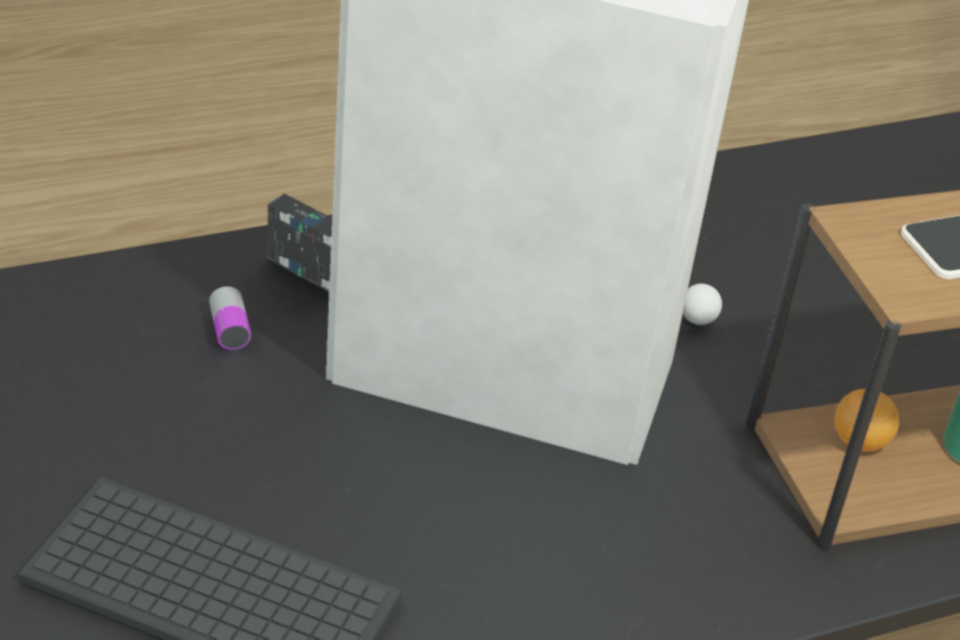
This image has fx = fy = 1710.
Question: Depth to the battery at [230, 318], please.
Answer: ~1.71 meters

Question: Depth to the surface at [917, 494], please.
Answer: ~1.63 meters

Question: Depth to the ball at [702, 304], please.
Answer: ~1.79 meters

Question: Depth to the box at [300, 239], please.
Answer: ~1.79 meters

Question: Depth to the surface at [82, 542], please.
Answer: ~1.48 meters

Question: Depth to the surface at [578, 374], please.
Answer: ~1.59 meters

